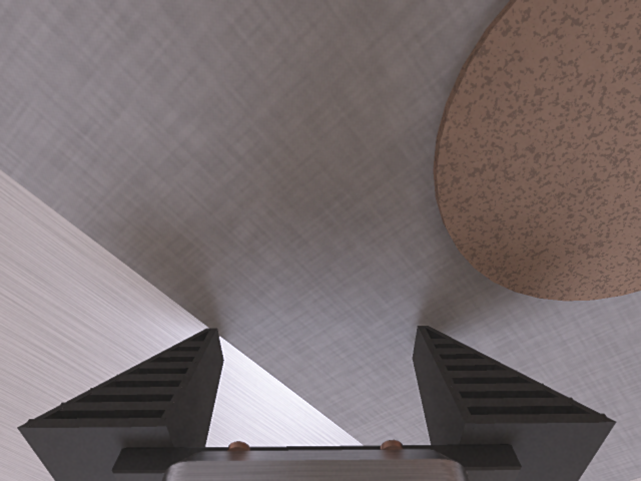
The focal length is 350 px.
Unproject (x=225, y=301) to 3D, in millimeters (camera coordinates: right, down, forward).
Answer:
(-33, 21, 125)

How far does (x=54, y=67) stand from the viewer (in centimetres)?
8.9

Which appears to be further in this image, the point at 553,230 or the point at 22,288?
the point at 22,288

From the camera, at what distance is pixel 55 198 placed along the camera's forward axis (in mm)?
107

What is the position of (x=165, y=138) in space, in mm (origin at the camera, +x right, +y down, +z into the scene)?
(-42, -28, 97)

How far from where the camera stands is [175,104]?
9.2cm

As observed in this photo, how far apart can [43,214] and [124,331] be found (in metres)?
0.05

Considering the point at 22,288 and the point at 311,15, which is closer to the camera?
the point at 311,15

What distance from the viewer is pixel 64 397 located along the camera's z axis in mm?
158

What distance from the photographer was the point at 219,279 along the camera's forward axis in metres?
0.12

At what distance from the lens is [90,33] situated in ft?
0.28

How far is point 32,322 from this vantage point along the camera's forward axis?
0.14 meters

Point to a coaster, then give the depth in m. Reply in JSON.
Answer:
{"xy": [548, 150], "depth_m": 0.092}

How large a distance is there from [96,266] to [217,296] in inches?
1.65

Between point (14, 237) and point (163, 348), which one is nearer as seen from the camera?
point (14, 237)

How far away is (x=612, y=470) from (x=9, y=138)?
0.914 ft

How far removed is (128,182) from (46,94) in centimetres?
2.8

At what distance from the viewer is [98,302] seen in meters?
0.13
